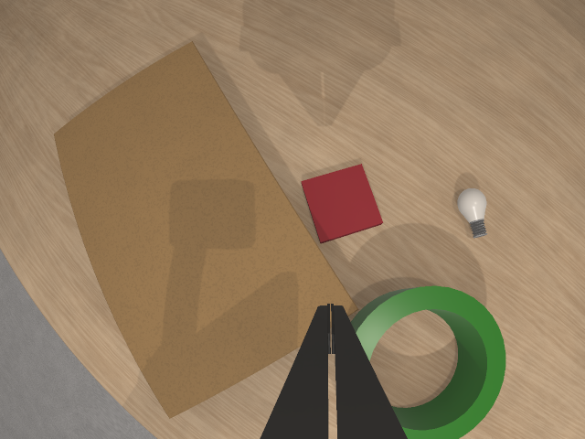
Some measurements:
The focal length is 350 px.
- Tell me whether the point at (122, 89) is left or right of the end effector.
= left
- Could you tell me the side and height adjustment to line the gripper up with the roll of tape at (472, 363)? (in cm) Use signs: + is left and up.
= -9.7, -9.2
- What's the depth of the tile @ (341, 203) in this frame? (in cm)
= 24.9
- Robot: what's my move to the point at (147, 198) in my own frame, on all axes? (in cm) Use signs: + is left and up and forward.
= 12.8, 1.0, 11.5
